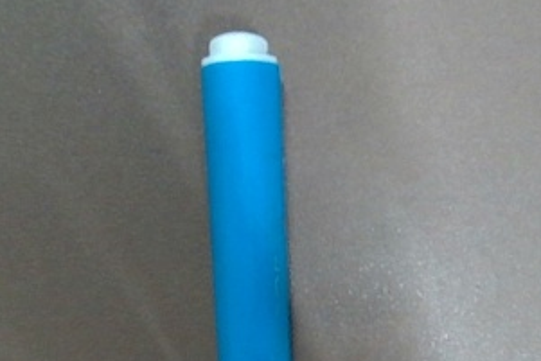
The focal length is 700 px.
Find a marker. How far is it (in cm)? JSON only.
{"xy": [239, 69], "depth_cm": 13.1}
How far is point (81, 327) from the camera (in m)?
0.148
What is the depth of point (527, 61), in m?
0.148
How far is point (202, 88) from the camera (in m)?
0.136
